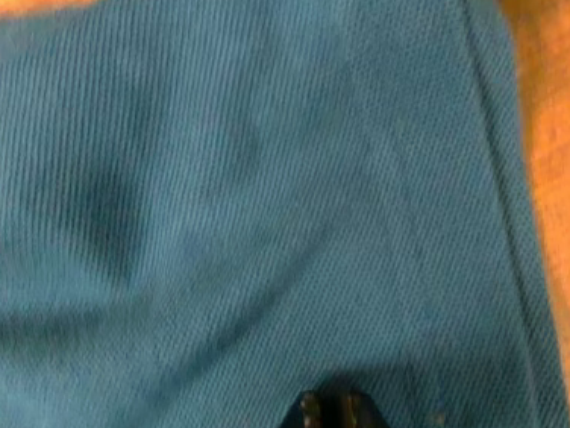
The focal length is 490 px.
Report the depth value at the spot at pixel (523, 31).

The spot at pixel (523, 31) appears at a camera distance of 9.5 centimetres.

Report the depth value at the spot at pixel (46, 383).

The spot at pixel (46, 383) appears at a camera distance of 10.7 centimetres.

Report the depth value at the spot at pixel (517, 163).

The spot at pixel (517, 163) appears at a camera distance of 8.8 centimetres.

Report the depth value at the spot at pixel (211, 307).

The spot at pixel (211, 307) appears at a camera distance of 9.8 centimetres.

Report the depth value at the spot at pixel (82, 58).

The spot at pixel (82, 58) appears at a camera distance of 10.6 centimetres.

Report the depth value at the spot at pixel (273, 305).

The spot at pixel (273, 305) appears at a camera distance of 9.6 centimetres.

